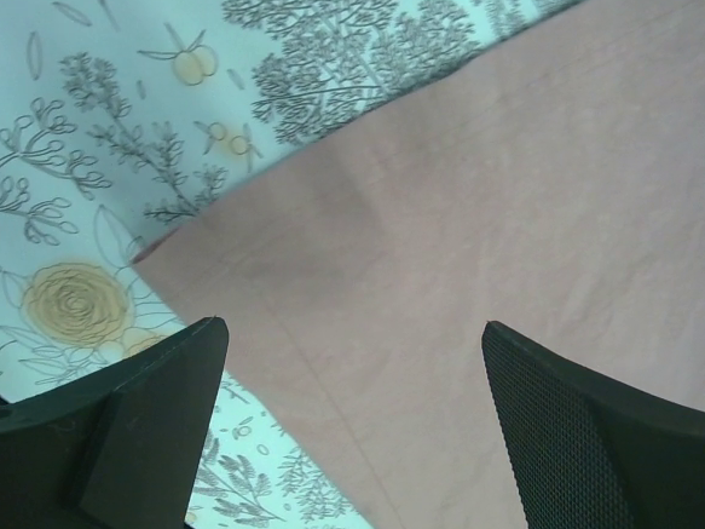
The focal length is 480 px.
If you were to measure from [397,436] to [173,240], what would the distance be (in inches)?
6.17

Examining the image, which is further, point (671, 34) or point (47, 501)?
point (671, 34)

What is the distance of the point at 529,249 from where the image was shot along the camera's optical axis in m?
0.22

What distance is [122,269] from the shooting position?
18.8 centimetres

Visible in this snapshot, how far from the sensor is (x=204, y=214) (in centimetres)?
18.5

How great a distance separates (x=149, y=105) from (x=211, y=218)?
0.149ft

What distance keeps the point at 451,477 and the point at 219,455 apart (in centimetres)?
13.8

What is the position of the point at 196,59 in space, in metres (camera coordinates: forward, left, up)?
(0.163, 0.053, 0.070)

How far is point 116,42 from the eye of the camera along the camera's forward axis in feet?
0.51

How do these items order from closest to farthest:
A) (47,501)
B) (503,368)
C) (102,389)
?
1. (47,501)
2. (102,389)
3. (503,368)

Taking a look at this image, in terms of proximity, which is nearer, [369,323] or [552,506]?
[552,506]

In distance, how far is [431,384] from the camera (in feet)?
0.81

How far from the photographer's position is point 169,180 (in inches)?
6.99

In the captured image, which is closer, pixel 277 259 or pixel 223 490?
pixel 277 259

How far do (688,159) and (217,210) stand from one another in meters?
0.21

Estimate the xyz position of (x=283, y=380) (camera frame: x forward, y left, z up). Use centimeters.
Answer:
(22.6, 3.3, -5.6)

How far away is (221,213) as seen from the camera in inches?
7.35

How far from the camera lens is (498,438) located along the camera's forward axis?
0.28 metres

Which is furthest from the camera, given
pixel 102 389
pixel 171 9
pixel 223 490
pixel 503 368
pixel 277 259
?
pixel 223 490

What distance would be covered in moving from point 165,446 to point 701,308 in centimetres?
28.8

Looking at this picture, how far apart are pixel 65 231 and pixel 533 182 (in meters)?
0.19

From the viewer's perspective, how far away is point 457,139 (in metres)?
0.19

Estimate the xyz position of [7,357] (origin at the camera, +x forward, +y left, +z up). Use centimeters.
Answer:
(19.3, 14.2, -3.8)
